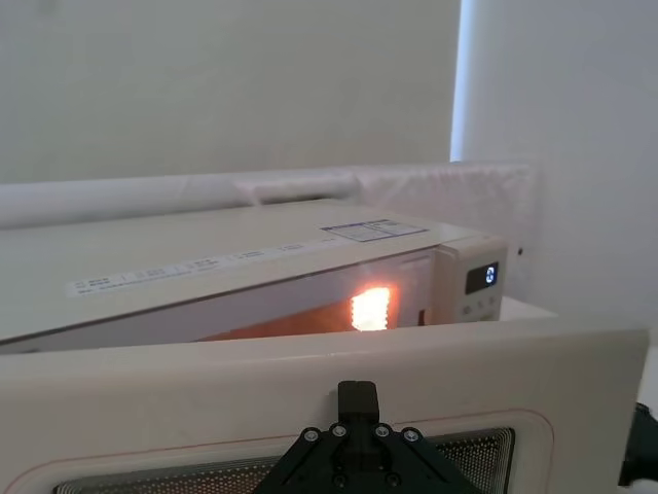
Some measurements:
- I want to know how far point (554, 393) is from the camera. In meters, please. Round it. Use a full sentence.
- Point (554, 393) appears at a camera distance of 0.19m.
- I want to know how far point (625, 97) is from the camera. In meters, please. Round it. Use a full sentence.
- Point (625, 97) appears at a camera distance of 0.79m.
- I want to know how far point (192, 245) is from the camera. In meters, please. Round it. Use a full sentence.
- Point (192, 245) appears at a camera distance of 0.35m.
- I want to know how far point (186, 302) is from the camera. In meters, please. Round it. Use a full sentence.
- Point (186, 302) appears at a camera distance of 0.23m.
